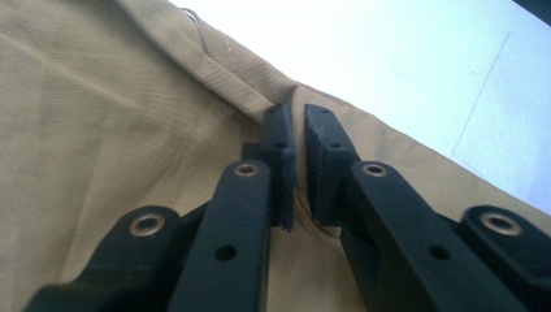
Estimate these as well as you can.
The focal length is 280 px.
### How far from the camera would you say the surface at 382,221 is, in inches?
About 2.4 inches

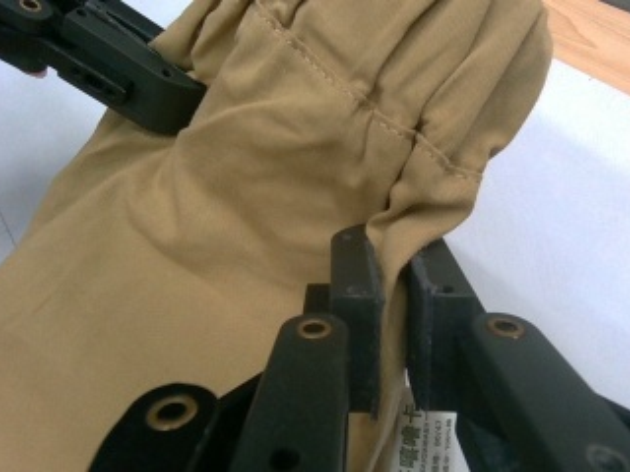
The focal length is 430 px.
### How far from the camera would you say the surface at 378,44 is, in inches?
About 3.3 inches

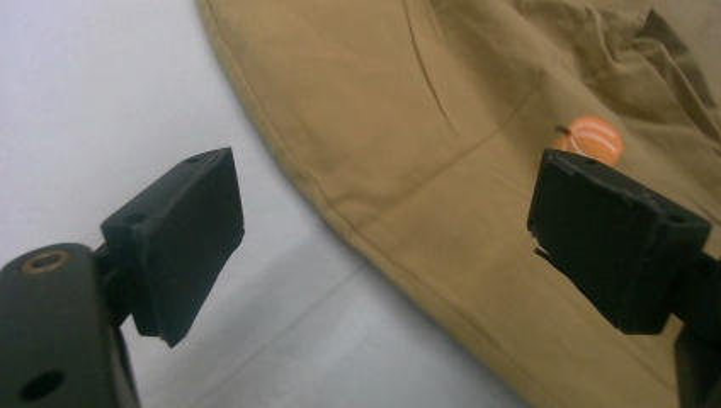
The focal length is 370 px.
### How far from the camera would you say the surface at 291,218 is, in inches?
About 5.7 inches

